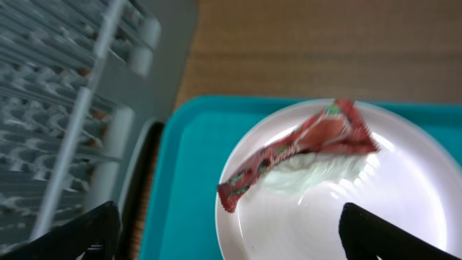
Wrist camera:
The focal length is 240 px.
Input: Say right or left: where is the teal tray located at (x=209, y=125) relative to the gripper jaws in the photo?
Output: left
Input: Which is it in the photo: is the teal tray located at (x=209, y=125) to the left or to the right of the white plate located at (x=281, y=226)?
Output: left
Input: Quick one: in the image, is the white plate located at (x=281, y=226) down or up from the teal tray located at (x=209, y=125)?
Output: down
